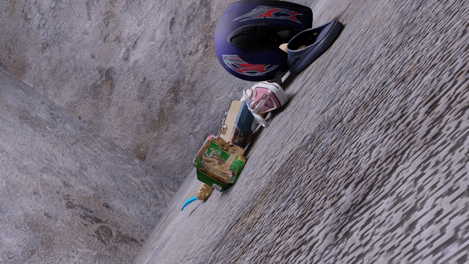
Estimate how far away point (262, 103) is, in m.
1.088
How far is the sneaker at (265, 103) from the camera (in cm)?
95.7
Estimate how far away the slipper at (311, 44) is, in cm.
93.7
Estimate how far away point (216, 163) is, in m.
0.849
